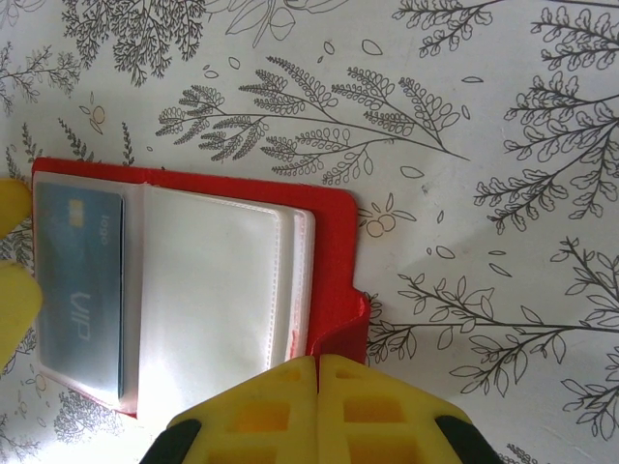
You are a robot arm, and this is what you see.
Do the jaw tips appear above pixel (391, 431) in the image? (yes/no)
yes

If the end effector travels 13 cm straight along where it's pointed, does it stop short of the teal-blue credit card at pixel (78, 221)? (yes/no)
no

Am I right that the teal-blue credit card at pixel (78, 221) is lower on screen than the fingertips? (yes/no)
no

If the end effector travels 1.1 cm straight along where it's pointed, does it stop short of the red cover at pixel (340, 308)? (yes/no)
yes

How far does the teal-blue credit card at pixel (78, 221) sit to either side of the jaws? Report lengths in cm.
9.6 left

